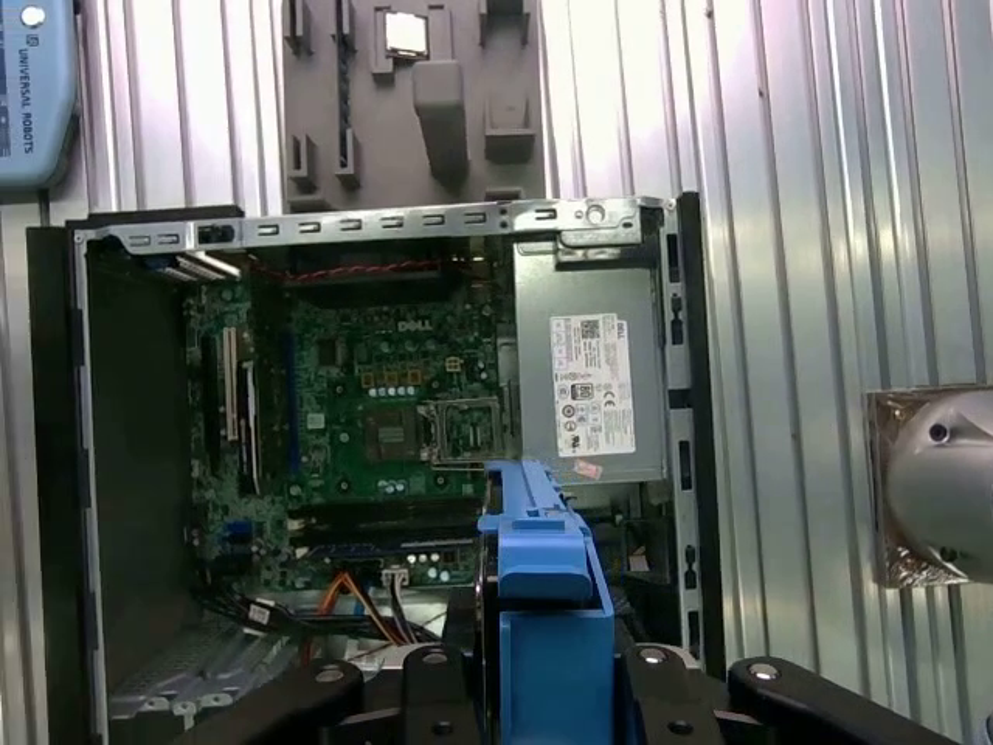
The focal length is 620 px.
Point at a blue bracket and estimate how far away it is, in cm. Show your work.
Position in the image: (556, 612)
Edge pixels: (502, 607), (608, 596)
Size in the image = √((608 - 502)² + (607 - 596)²) = 107 px
Physical size ≈ 2.1 cm
Distance from the camera = focal length × physical size / size in the image = 620 × 2.1 / 107 = 12.2 cm
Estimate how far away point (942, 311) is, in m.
0.506
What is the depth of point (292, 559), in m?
0.473
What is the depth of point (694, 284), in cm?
32.9
